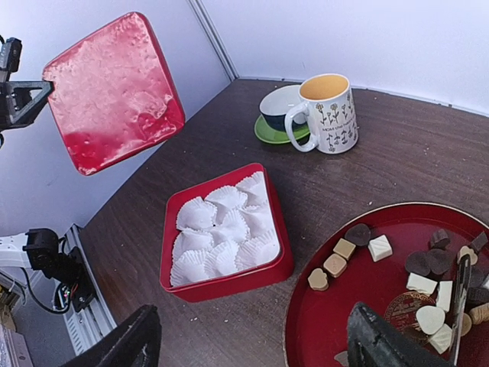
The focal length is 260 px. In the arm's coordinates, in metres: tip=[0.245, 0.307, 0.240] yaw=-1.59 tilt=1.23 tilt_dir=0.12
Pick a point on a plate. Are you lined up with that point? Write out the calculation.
Plate: pixel (315, 336)
Going straight down, the gripper lands at: (325, 360)
Gap right in the picture ≈ -0.009 m
Gap up in the picture ≈ 0.032 m
Picture right, in the arm's axes = (cos(yaw), sin(yaw)) = (cos(-1.59), sin(-1.59)) = (-0.019, -1.000)
Picture up, in the arm's axes = (-sin(yaw), cos(yaw)) = (1.000, -0.019)
Move = gap right × picture right + gap up × picture up = -0.009 × (-0.019, -1.000) + 0.032 × (1.000, -0.019) = (0.032, 0.008) m
Target = tip + move = (0.245, 0.307) + (0.032, 0.008) = (0.277, 0.315) m
Distance to move = √(0.032² + 0.008²) = 0.033 m
Lined up (within 0.02 m)? 0.033 ≥ 0.02, so no
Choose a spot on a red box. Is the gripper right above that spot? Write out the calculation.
Red box: pixel (267, 274)
Going straight down, the gripper lands at: (325, 360)
Gap right in the picture ≈ -0.054 m
Gap up in the picture ≈ 0.114 m
Picture right, in the arm's axes = (cos(yaw), sin(yaw)) = (cos(-1.59), sin(-1.59)) = (-0.019, -1.000)
Picture up, in the arm's axes = (-sin(yaw), cos(yaw)) = (1.000, -0.019)
Move = gap right × picture right + gap up × picture up = -0.054 × (-0.019, -1.000) + 0.114 × (1.000, -0.019) = (0.115, 0.052) m
Target = tip + move = (0.245, 0.307) + (0.115, 0.052) = (0.360, 0.359) m
Distance to move = √(0.115² + 0.052²) = 0.126 m
Lined up (within 0.02 m)? 0.126 ≥ 0.02, so no
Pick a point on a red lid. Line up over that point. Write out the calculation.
Red lid: pixel (114, 102)
Going straight down, the gripper lands at: (325, 360)
Gap right in the picture ≈ -0.176 m
Gap up in the picture ≈ 0.263 m
Picture right, in the arm's axes = (cos(yaw), sin(yaw)) = (cos(-1.59), sin(-1.59)) = (-0.019, -1.000)
Picture up, in the arm's axes = (-sin(yaw), cos(yaw)) = (1.000, -0.019)
Move = gap right × picture right + gap up × picture up = -0.176 × (-0.019, -1.000) + 0.263 × (1.000, -0.019) = (0.266, 0.171) m
Target = tip + move = (0.245, 0.307) + (0.266, 0.171) = (0.511, 0.478) m
Distance to move = √(0.266² + 0.171²) = 0.316 m
Lined up to begin with (within 0.02 m)? 0.316 ≥ 0.02, so no
